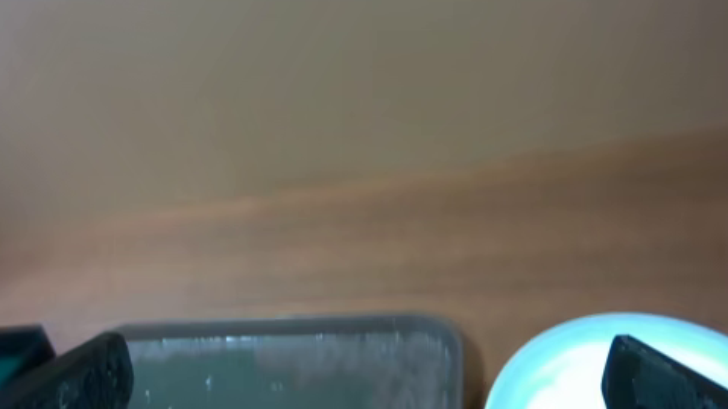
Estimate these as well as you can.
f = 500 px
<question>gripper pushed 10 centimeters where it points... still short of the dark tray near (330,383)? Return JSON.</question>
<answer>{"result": true}</answer>
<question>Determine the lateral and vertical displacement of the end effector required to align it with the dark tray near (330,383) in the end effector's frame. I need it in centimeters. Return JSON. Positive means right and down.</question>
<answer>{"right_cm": -3.2, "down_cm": 25.0}</answer>
